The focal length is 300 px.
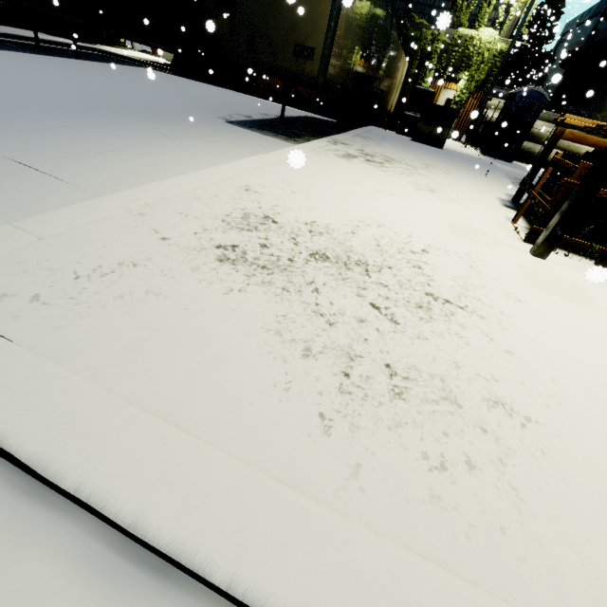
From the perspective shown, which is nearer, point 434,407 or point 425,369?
point 434,407

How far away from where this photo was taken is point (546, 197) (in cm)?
514

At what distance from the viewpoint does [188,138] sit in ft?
21.0

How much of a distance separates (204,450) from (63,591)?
0.59m

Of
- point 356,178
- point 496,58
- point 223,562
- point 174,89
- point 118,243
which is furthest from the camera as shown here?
point 496,58

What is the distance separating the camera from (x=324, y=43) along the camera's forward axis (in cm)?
696

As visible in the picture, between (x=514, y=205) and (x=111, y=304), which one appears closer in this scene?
(x=111, y=304)

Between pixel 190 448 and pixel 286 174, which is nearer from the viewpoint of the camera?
pixel 190 448

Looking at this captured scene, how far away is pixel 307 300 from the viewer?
2.33 metres

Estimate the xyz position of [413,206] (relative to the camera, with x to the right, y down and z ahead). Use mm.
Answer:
(1765, -1567, 4891)

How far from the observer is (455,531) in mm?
1260

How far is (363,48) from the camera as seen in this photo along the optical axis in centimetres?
925

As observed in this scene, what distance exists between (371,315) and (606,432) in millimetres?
1604

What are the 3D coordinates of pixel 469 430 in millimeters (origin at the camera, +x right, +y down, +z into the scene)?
(923, 702, 1684)

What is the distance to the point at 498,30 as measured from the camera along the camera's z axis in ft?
53.5

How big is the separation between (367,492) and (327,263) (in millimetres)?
1930

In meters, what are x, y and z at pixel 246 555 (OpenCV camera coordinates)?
(-0.20, 0.87, 1.04)

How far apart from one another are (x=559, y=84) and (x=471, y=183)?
32.0m

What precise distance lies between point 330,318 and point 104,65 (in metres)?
17.4

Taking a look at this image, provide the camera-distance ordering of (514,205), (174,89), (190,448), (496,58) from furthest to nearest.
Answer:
(496,58), (174,89), (514,205), (190,448)

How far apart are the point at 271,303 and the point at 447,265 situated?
2.21m

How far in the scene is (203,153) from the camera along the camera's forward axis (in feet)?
18.9

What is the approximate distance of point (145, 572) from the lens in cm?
112
